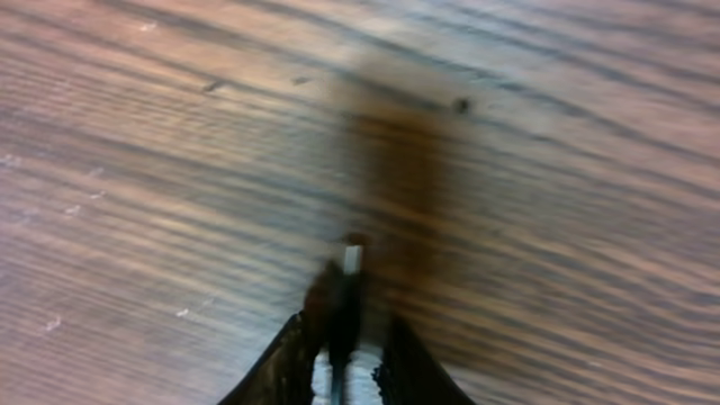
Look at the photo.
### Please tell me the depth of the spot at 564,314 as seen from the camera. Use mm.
91 millimetres

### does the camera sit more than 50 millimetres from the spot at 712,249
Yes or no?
yes

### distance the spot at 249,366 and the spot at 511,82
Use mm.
102 millimetres

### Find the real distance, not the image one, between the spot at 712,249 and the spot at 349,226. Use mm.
85 millimetres

